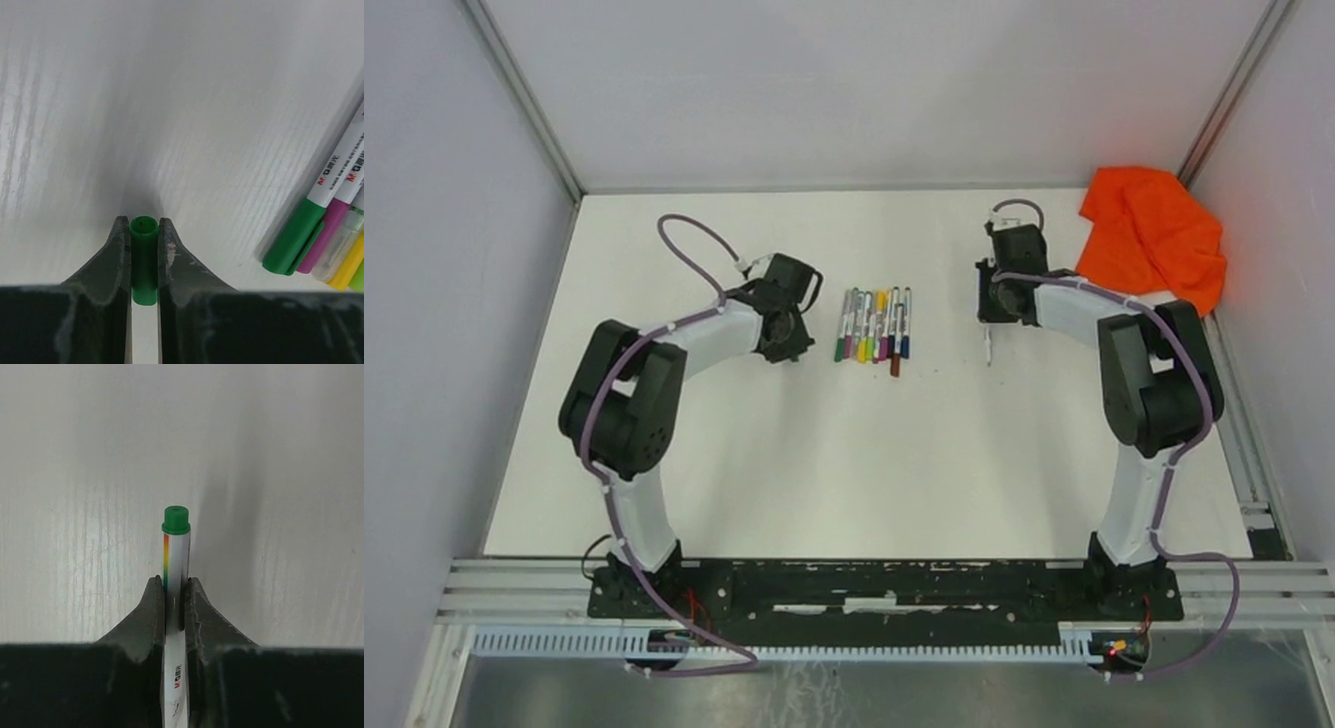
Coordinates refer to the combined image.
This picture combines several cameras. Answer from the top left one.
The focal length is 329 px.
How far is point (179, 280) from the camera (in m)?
0.08
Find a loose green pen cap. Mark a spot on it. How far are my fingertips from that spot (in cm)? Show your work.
Where the fingertips would meet: at (146, 224), depth ≈ 14.9 cm
Loose green pen cap: at (144, 261), depth ≈ 12.7 cm
Ahead = object depth - fingertip depth = 12.7 - 14.9 = -2.2 cm
Right of the fingertips ≈ -0.1 cm
Down from the fingertips ≈ 1.2 cm
Total distance = √(ahead² + right² + down²) = √((-2.2)² + (-0.1)² + 1.2²) = 2.5 cm
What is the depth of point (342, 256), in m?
0.17
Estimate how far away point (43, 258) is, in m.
0.15
